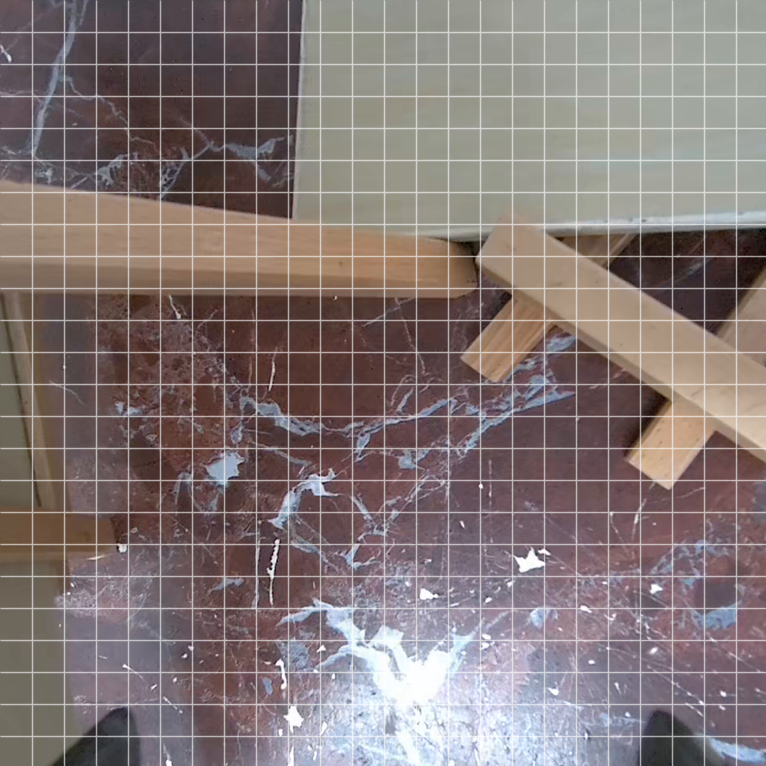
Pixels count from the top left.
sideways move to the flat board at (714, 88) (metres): 0.113 to the right
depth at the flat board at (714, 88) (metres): 0.187
